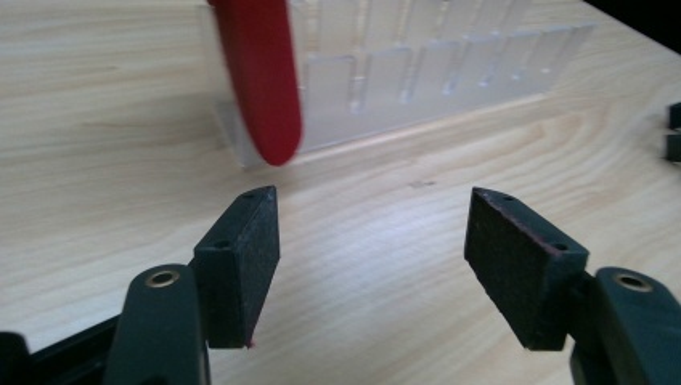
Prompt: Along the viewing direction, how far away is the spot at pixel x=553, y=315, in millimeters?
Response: 72 mm.

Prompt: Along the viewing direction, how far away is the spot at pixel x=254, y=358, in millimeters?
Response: 170 mm.

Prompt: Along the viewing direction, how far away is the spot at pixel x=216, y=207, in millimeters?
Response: 225 mm.

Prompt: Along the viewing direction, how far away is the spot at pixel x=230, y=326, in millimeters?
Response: 75 mm.

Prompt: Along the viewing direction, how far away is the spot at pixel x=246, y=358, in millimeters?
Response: 169 mm.

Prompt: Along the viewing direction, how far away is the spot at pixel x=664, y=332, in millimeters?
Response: 52 mm.

